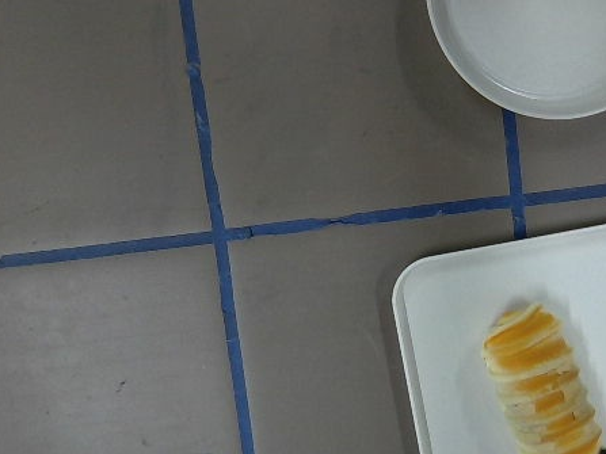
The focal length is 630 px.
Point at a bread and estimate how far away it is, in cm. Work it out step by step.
Pixel: (549, 414)
Endpoints: (506, 417), (583, 387)
Apparent size = √((583 − 506)² + (417 − 387)²) = 83 px
Real size ≈ 6.3 cm
Distance = focal length × real size ÷ apparent size = 630 × 6.3 ÷ 83 = 47.8 cm
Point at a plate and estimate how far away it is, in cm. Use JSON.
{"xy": [559, 29], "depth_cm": 48.1}
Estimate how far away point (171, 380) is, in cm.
50.9
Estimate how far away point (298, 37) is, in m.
0.484
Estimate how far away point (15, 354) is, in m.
0.505
